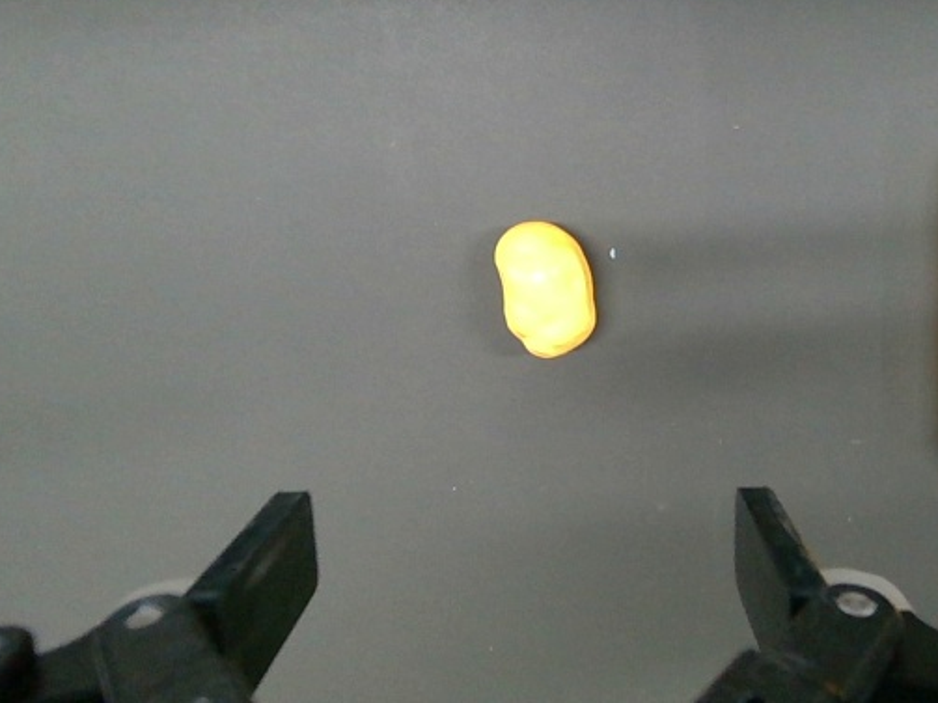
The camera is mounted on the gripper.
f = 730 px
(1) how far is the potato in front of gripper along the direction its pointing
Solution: 12.2 inches
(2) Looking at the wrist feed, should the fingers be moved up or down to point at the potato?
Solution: Up
